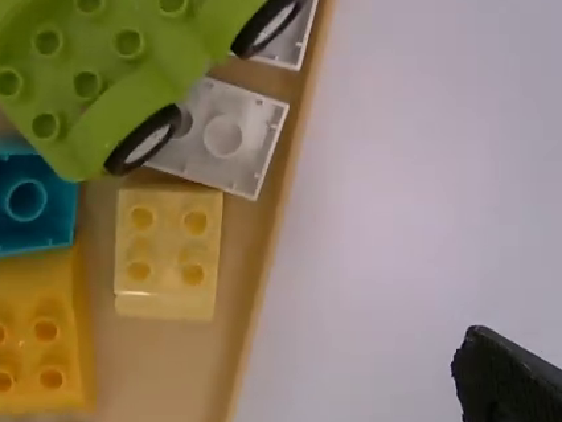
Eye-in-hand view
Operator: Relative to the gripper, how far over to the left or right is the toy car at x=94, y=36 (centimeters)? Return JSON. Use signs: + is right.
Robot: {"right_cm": -3.3}
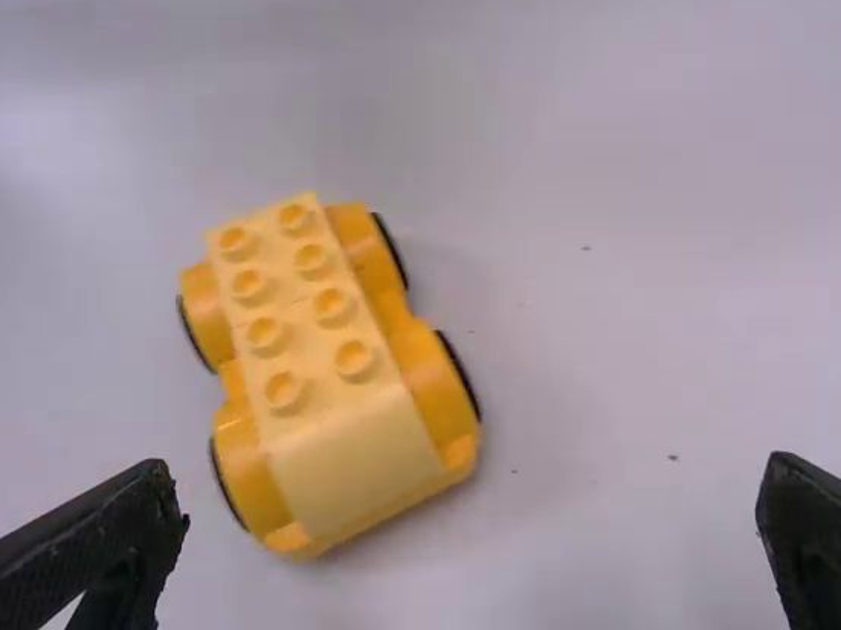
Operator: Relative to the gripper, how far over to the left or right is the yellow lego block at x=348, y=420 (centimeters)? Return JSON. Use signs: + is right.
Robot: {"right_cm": -2.5}
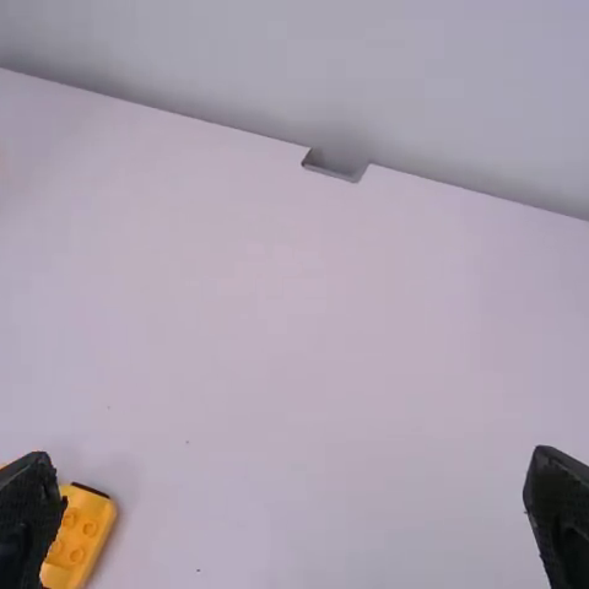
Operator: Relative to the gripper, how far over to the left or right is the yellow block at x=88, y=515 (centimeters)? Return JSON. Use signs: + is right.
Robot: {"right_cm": -12.9}
